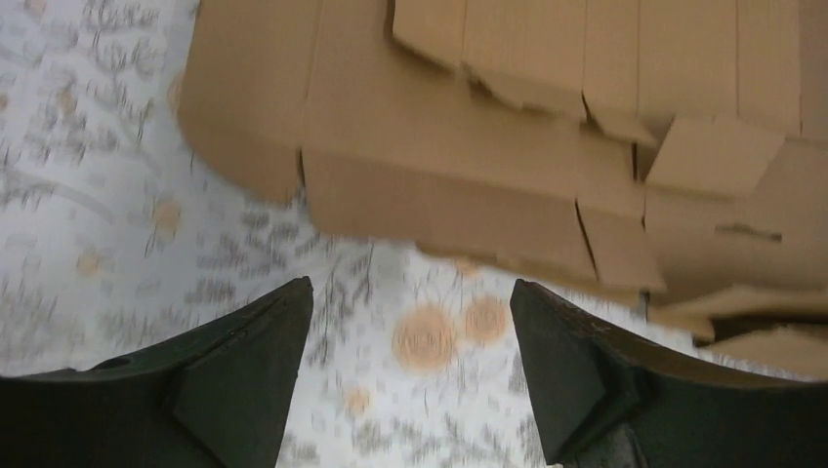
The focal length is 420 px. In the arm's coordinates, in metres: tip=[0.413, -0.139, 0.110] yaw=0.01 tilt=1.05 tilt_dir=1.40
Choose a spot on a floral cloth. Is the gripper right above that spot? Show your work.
Floral cloth: at (142, 249)
Spot straight below the gripper: (360, 295)
Gap right in the picture ≈ -0.113 m
Gap up in the picture ≈ 0.023 m
Picture right, in the arm's axes = (cos(yaw), sin(yaw)) = (cos(0.01), sin(0.01)) = (1.000, 0.010)
Picture up, in the arm's axes = (-sin(yaw), cos(yaw)) = (-0.010, 1.000)
Move = gap right × picture right + gap up × picture up = -0.113 × (1.000, 0.010) + 0.023 × (-0.010, 1.000) = (-0.113, 0.022) m
New position = tip + move = (0.413, -0.139) + (-0.113, 0.022) = (0.300, -0.117) m
Distance to move = √((-0.113)² + 0.022²) = 0.115 m
Lined up (within 0.02 m)? 0.115 ≥ 0.02, so no
